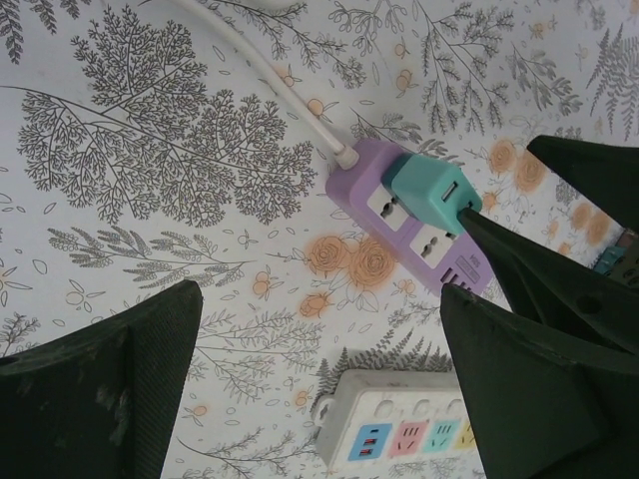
Suppose a grasp at the current spot misses the teal plug. Seen from the camera, which side of the empty grasp is the teal plug on, right or left? Answer: right
Sliding the teal plug straight sideways out of the frame, which way is the longer trip, left or right? Answer: left
With scissors working down from the picture's top, which of the white power strip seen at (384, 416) or the teal plug do they reach first? Answer: the teal plug
